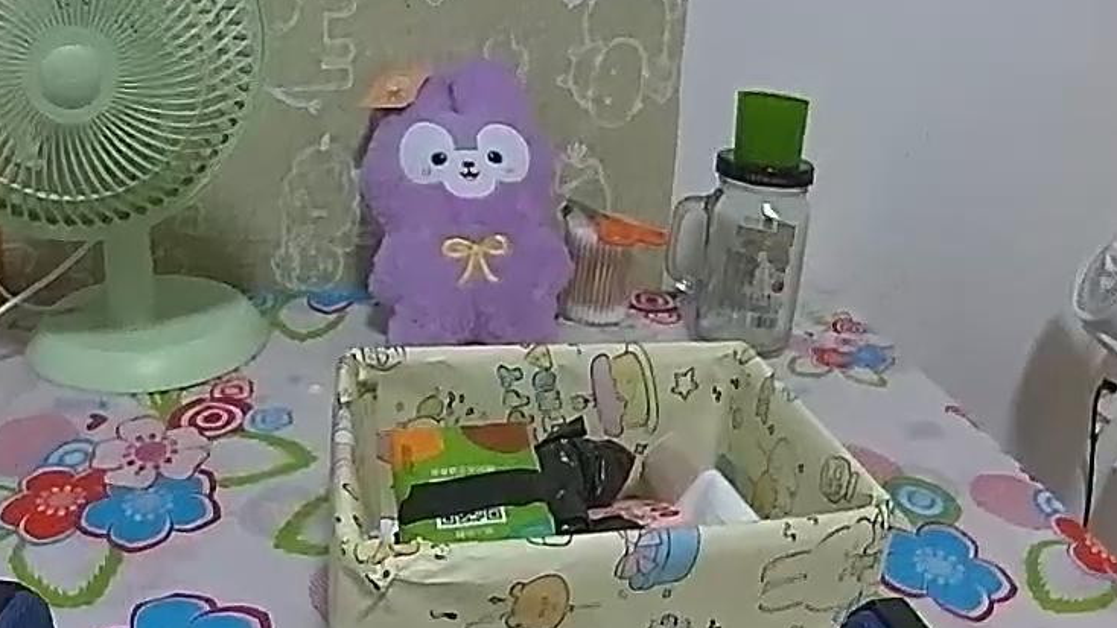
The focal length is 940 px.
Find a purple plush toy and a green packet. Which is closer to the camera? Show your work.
Purple plush toy: at (458, 175), depth: about 64.5 cm
Green packet: at (467, 484), depth: about 33.1 cm
Comparison: 33.1 < 64.5
Closer: green packet
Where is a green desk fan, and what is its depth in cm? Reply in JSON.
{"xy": [78, 31], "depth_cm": 45.7}
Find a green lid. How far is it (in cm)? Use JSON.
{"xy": [772, 120], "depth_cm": 61.3}
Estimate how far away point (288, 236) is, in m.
0.756
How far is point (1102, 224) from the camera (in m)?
0.819
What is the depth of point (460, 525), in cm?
31.6
